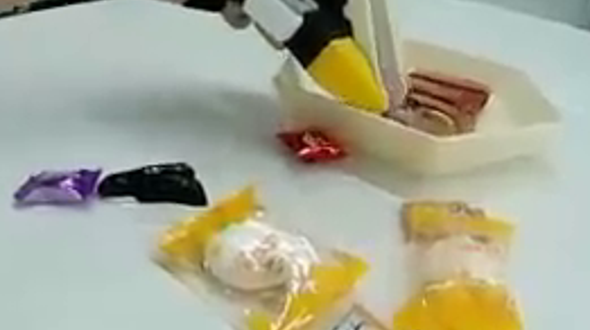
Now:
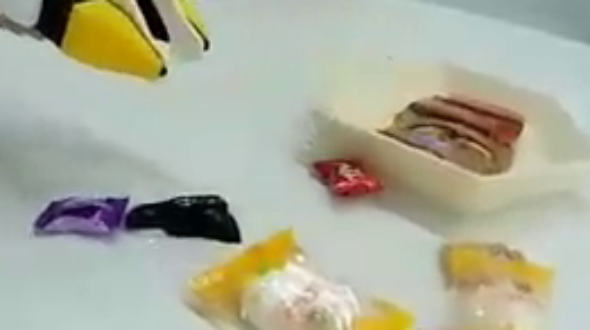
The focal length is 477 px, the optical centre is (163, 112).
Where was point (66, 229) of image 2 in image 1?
[43, 200]
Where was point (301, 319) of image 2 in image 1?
[260, 269]
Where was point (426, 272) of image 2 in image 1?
[386, 229]
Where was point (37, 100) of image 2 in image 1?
[16, 88]
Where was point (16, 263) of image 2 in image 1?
out of view
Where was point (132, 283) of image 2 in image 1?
[103, 244]
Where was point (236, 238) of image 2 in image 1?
[202, 201]
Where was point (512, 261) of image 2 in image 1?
[472, 217]
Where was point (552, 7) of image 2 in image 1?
out of view
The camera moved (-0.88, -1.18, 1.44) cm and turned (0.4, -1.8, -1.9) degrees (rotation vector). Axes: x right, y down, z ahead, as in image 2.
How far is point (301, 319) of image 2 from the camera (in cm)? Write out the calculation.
Match in image 1: (260, 269)
Lens distortion: too large to triangulate
Depth by eye ≈ 14.5 cm
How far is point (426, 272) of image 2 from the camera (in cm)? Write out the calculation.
Match in image 1: (386, 229)
Lens distortion: too large to triangulate
Depth by eye ≈ 17.6 cm
